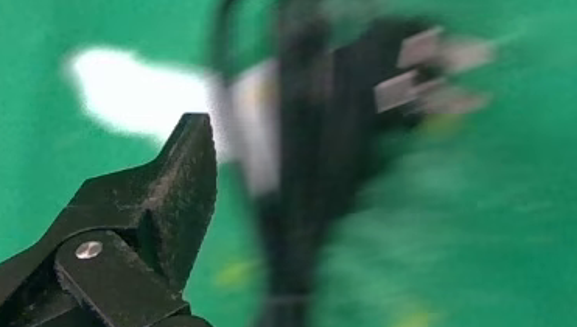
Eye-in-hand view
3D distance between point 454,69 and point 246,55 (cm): 6.5
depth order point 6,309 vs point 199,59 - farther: point 199,59
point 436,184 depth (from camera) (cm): 19.6
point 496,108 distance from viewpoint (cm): 18.8
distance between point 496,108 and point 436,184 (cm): 2.8
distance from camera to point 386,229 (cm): 20.2
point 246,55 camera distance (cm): 21.2
